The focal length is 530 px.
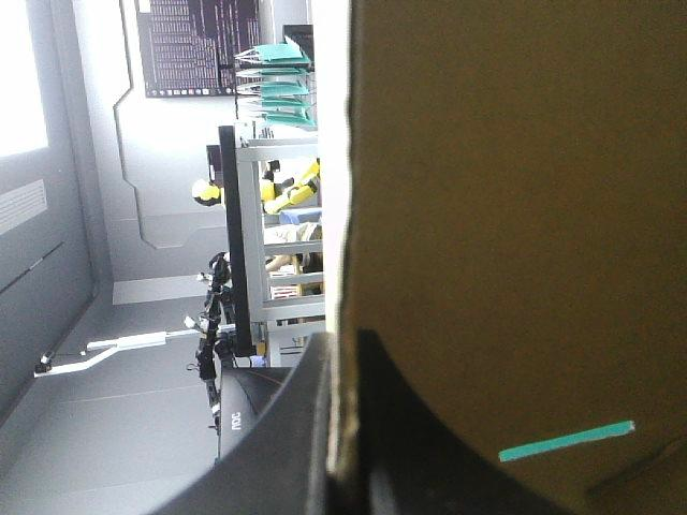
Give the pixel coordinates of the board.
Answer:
[514,214]

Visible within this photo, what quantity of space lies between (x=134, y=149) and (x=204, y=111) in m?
0.722

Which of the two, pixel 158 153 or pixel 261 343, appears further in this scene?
pixel 158 153

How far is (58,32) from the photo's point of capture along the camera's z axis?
4.482m

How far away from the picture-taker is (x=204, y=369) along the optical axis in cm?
205.9

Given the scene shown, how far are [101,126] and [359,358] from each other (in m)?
5.202

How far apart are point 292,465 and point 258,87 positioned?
3465 millimetres

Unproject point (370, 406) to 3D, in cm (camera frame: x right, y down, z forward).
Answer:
(0.5, 2.8, 8.5)

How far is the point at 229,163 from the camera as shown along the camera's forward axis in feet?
5.932

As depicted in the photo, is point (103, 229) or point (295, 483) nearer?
point (295, 483)

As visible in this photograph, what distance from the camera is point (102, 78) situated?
4.652 m

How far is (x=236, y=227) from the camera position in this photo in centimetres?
186.2

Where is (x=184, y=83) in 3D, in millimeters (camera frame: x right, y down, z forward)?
(-1392, -1329, 4786)

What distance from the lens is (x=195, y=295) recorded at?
5319 millimetres

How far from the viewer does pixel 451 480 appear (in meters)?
0.064

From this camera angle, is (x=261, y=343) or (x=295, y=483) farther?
(x=261, y=343)

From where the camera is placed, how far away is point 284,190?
11.808 ft

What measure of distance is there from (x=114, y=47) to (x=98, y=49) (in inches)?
5.21
